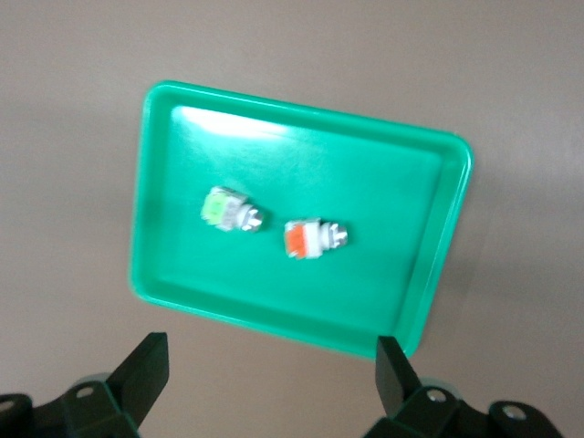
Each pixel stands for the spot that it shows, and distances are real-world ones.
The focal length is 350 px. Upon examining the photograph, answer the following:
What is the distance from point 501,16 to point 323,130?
194 millimetres

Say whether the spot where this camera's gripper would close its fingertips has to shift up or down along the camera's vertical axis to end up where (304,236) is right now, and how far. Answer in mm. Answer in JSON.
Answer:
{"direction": "up", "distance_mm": 48}

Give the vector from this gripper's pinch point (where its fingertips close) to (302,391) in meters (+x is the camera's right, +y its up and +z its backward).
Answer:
(0.020, -0.153, -0.284)

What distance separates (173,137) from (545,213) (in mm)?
405

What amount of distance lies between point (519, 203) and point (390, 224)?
0.133 m

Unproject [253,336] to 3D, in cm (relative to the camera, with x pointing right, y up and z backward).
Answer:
(-5.2, -14.1, -43.9)

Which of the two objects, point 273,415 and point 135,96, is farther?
point 273,415

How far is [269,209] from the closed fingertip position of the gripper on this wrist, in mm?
249

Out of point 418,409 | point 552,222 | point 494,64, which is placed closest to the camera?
point 418,409

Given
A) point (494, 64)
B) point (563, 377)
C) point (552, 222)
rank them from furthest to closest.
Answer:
point (563, 377)
point (552, 222)
point (494, 64)

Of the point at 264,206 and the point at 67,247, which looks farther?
the point at 67,247

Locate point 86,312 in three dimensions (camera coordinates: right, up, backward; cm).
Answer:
(-27.6, -11.9, -46.4)

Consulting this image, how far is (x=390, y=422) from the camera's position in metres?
0.088

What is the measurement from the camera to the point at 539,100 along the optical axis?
340 mm

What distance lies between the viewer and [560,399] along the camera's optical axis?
40.6 cm

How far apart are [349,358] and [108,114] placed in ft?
1.317

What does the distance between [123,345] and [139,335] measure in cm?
3.0

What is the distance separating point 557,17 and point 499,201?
0.568ft

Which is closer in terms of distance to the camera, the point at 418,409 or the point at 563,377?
the point at 418,409

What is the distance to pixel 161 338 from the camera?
0.147 metres

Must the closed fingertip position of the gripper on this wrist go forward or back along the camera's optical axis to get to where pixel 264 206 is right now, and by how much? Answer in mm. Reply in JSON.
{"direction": "forward", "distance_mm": 236}

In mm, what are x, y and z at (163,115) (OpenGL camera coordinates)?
(-143, 117, -383)

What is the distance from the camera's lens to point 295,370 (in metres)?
0.443

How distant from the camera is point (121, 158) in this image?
1.342 ft

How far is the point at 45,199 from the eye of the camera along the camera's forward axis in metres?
0.434

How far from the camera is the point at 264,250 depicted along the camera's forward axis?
0.413 m

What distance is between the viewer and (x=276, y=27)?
0.356 meters
